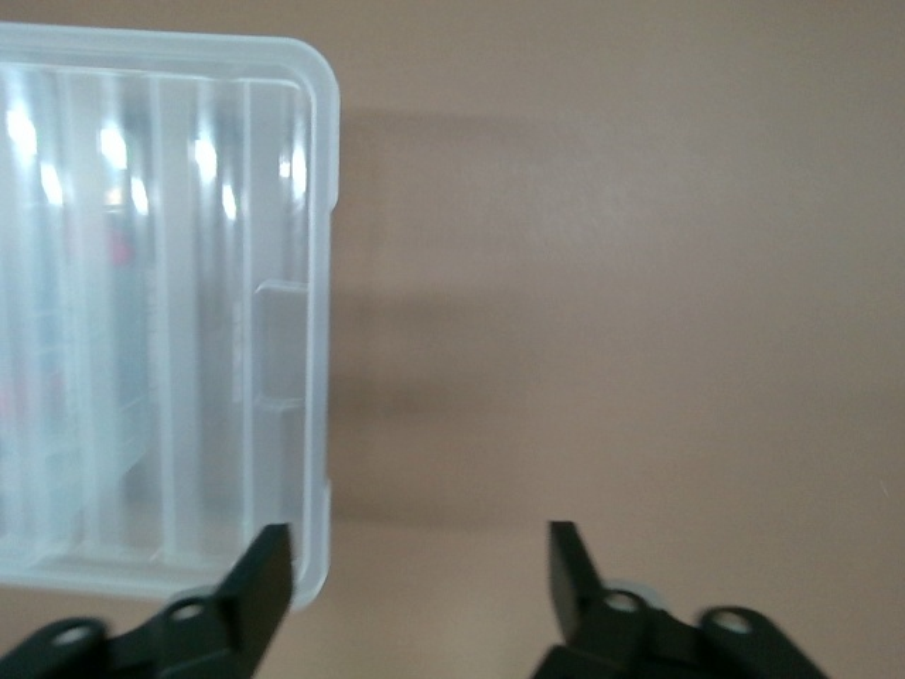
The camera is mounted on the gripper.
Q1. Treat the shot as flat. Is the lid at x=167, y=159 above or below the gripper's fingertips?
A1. In the shot, the lid at x=167, y=159 is above the gripper's fingertips.

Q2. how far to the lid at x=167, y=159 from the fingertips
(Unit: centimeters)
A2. I'd put it at 43.7 cm.

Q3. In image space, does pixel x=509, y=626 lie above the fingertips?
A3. No.

